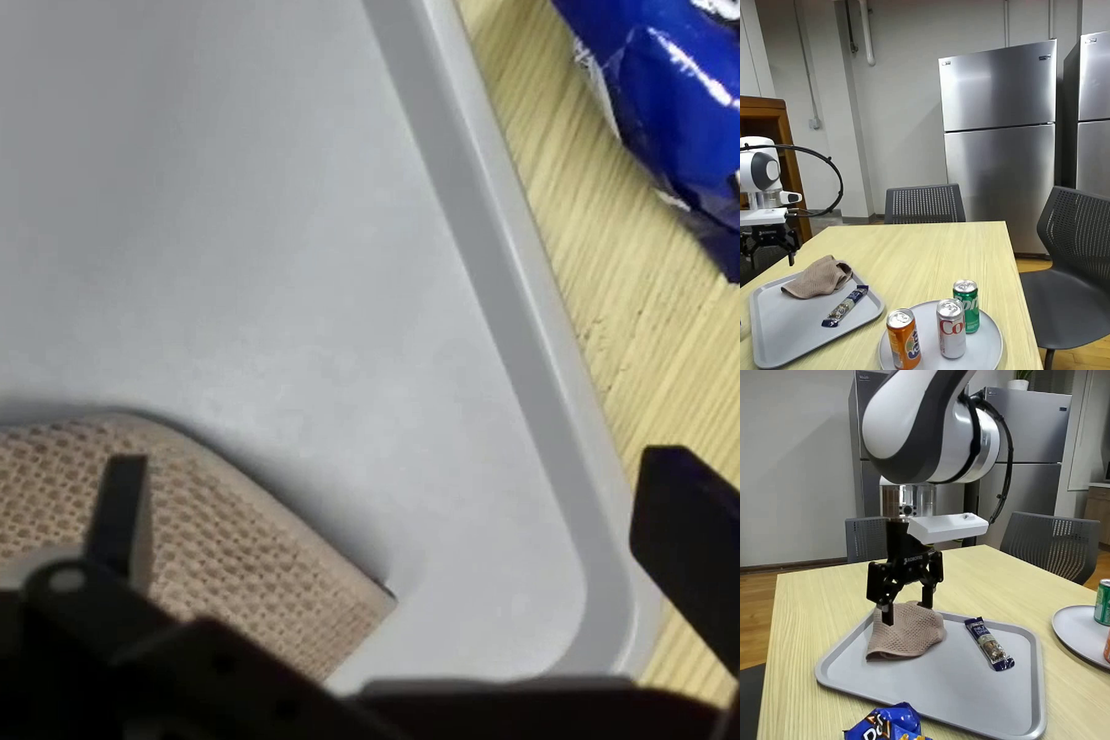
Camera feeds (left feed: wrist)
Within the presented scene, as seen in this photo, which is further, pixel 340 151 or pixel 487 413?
pixel 487 413

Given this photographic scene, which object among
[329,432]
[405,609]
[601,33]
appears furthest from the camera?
[405,609]

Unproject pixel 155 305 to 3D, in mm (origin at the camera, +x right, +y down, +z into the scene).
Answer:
(-66, -20, 272)

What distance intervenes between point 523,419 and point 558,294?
48 millimetres

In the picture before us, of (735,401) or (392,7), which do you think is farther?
(735,401)

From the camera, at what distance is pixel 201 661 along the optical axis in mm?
88

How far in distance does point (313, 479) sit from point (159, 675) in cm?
21.3

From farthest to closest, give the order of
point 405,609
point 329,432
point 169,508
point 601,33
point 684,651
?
point 684,651 → point 405,609 → point 329,432 → point 169,508 → point 601,33

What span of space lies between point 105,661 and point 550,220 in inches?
9.29

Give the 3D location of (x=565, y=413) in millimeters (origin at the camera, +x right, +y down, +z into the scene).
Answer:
(61, 14, 300)

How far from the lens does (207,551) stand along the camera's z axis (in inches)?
10.71

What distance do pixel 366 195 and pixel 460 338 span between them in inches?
2.21

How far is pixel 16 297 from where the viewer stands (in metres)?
0.261

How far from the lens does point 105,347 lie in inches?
10.68

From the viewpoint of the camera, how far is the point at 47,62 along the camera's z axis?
0.246 meters

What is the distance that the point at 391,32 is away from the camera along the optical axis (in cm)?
26.3

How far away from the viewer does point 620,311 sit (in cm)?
31.2

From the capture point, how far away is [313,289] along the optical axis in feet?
0.928

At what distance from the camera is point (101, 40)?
248 millimetres

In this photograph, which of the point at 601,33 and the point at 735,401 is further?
the point at 735,401

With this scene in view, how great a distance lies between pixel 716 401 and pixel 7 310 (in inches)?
9.34

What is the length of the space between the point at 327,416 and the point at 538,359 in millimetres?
68

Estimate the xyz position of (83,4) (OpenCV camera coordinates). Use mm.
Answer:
(-80, -103, 244)
